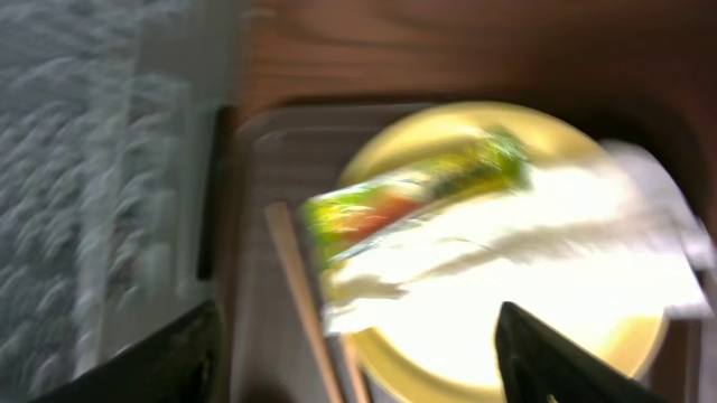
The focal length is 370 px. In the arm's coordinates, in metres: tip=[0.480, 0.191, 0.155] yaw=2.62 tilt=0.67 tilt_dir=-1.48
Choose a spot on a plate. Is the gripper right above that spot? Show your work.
Plate: at (427, 354)
Spot straight below the gripper: (453, 277)
Offset right in the picture ~ -0.018 m
Offset up in the picture ~ -0.051 m
Picture right, in the arm's axes = (cos(yaw), sin(yaw)) = (cos(2.62), sin(2.62)) = (-0.867, 0.498)
Picture up, in the arm's axes = (-sin(yaw), cos(yaw)) = (-0.498, -0.867)
Move = offset right * picture right + offset up * picture up = -0.018 * (-0.867, 0.498) + (-0.051) * (-0.498, -0.867) = (0.041, 0.035) m
New position = tip + move = (0.480, 0.191) + (0.041, 0.035) = (0.521, 0.226) m
Distance to move = sqrt(0.041**2 + 0.035**2) = 0.054 m
Lined up (within 0.02 m)? 0.054 >= 0.02, so no
